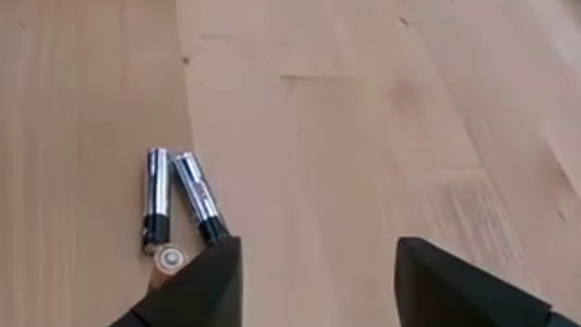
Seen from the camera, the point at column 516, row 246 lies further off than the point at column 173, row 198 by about 1.4 inches.
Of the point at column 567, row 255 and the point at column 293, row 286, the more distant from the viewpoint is the point at column 567, row 255.
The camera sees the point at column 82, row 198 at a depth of 8.5 inches.
